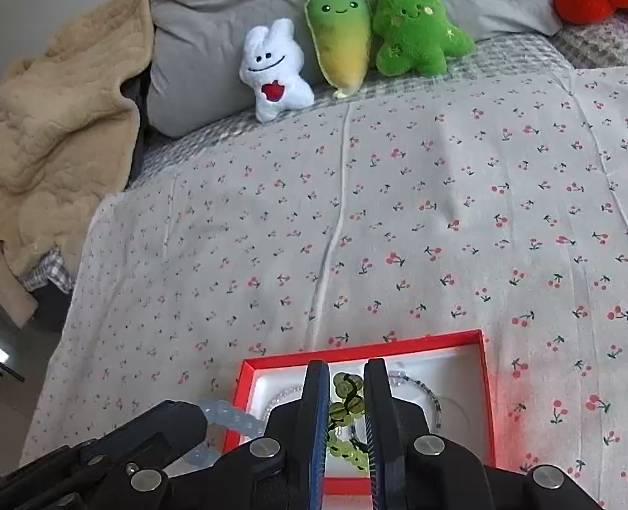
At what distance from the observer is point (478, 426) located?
0.662ft

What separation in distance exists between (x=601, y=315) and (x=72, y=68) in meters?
1.37

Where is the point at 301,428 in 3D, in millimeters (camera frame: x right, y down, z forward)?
(-3, 40, 84)

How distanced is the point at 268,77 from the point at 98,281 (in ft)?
1.62

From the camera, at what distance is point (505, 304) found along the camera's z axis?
28.2cm

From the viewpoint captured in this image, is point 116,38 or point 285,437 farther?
point 116,38

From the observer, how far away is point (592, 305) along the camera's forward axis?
24.1cm

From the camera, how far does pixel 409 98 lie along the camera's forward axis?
48.0 centimetres

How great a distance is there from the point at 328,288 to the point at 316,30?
0.47 m

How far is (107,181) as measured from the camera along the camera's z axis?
0.85 meters

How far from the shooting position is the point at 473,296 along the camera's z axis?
299 millimetres

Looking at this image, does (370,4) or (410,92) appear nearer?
(410,92)

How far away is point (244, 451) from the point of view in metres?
0.07

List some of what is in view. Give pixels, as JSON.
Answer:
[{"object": "green bead bracelet", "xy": [347, 402]}]

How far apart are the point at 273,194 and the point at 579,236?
36.6 centimetres

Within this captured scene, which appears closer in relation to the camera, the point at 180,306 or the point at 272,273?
the point at 272,273

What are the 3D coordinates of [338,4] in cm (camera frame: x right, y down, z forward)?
(3.1, -42.6, 55.7)

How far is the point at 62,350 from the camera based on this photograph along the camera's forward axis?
0.60m
